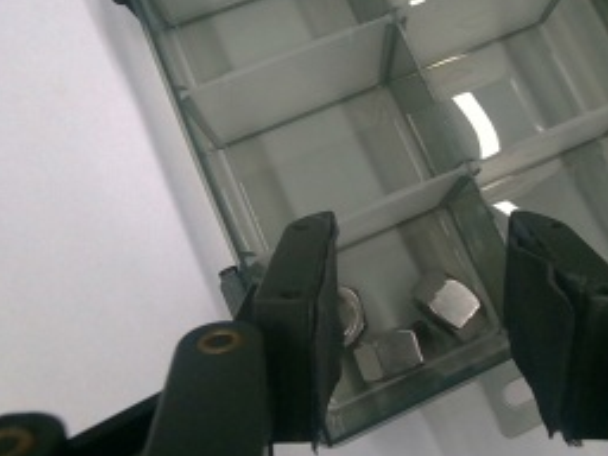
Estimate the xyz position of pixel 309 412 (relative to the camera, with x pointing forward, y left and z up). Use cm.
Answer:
(7.6, -0.1, -2.7)

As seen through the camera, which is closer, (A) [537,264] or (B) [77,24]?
(A) [537,264]

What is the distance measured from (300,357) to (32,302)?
134mm

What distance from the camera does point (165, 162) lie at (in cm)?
18.2

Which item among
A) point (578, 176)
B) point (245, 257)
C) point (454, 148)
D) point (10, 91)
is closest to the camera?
point (245, 257)

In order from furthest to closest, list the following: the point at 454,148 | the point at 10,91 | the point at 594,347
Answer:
the point at 10,91 → the point at 454,148 → the point at 594,347

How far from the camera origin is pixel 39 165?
0.186 metres

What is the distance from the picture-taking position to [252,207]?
0.176 meters

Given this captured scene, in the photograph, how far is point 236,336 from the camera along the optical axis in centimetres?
7.2

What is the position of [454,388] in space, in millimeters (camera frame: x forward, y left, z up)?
(124, -37, -40)

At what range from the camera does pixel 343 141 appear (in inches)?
7.00

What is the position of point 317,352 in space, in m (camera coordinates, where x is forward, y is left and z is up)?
(0.077, -0.002, -0.018)

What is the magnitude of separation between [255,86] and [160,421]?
11.0cm

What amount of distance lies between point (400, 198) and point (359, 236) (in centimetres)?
3.3

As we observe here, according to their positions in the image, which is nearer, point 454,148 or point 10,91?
point 454,148

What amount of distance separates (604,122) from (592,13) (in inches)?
2.31

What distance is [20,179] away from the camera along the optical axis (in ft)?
0.608

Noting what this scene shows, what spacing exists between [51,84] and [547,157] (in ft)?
0.570

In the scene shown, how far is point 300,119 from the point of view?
7.08 inches

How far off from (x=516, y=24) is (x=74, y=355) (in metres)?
0.185

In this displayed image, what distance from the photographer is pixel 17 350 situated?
176 millimetres

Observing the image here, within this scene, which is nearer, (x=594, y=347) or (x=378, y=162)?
(x=594, y=347)

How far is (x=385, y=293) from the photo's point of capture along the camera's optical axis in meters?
0.169
